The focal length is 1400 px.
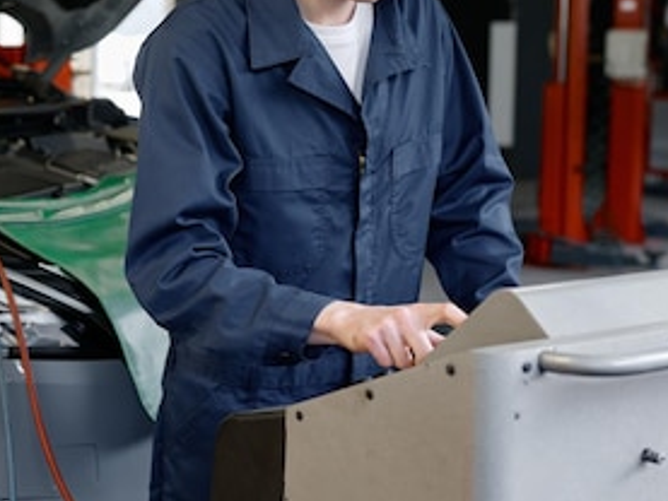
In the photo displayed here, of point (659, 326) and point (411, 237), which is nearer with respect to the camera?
point (659, 326)

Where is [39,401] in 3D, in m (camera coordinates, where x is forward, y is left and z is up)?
(2.22, 0.47, -0.24)

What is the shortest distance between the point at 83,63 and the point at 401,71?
570 cm

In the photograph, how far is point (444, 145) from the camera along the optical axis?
207cm

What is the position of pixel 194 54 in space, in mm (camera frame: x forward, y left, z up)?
(1783, 179, 252)

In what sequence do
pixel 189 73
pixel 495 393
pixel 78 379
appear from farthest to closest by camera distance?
pixel 78 379, pixel 189 73, pixel 495 393

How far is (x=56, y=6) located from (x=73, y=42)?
0.14 metres

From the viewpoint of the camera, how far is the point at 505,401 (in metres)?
1.32

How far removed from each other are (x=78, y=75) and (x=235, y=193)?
5.77m

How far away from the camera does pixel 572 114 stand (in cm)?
821

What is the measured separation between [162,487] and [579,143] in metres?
6.64

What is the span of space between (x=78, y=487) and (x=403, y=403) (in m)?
1.02

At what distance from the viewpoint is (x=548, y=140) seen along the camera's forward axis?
327 inches

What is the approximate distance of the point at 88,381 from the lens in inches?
90.2

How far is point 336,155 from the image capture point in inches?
72.3

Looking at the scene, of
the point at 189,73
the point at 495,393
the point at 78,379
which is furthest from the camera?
the point at 78,379

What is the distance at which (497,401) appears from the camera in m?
1.32

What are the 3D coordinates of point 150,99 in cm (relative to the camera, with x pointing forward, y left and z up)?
(180, 24, 19)

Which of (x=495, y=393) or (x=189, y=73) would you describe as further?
(x=189, y=73)

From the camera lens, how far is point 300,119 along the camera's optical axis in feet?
5.98

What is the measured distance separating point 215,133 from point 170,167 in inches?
3.1

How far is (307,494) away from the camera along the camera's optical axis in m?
1.54

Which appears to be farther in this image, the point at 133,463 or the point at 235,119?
the point at 133,463
